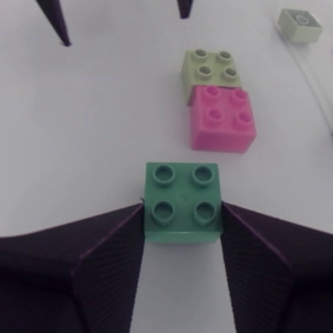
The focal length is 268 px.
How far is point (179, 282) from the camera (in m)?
0.108
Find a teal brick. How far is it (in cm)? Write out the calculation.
Location: (184, 193)
Opposite edges: (182, 163), (182, 241)
Size in the image = 241 - 163 = 78 px
True size ~ 3.3 cm
Depth = focal length * true size / size in the image = 268 * 3.3 / 78 = 11.3 cm
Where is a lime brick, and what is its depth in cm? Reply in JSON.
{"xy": [210, 67], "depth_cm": 15.6}
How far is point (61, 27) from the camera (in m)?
0.134
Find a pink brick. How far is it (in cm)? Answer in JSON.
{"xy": [221, 118], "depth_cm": 13.5}
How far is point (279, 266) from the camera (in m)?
0.045
